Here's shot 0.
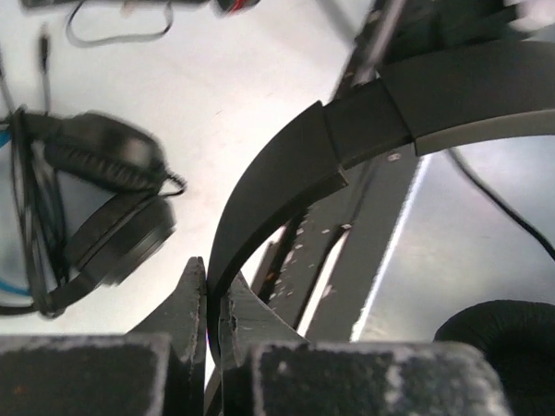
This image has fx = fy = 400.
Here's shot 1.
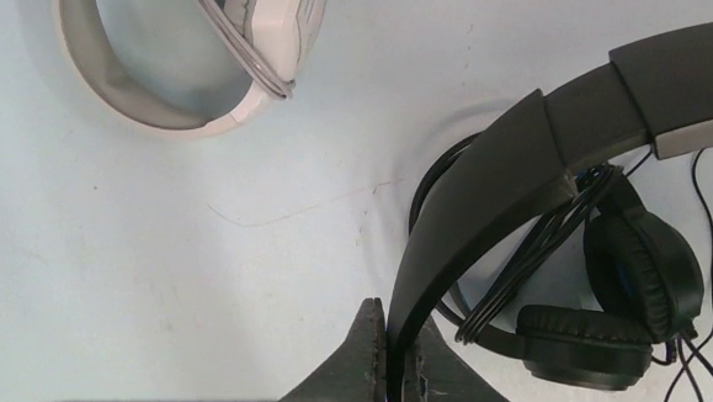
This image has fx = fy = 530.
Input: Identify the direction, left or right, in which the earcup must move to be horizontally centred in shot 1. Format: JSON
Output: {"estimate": "left"}
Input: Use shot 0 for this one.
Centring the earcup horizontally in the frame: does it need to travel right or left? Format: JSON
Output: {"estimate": "right"}
